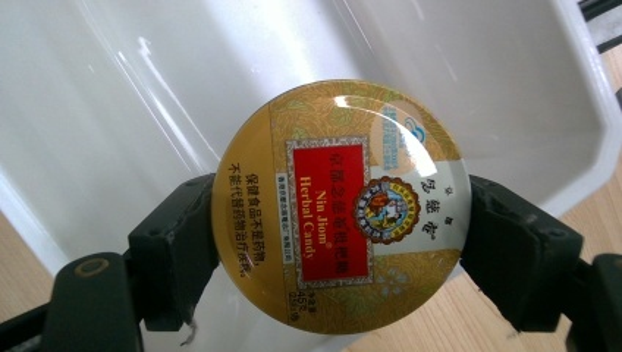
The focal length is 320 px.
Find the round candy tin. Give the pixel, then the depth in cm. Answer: (341, 207), 8 cm
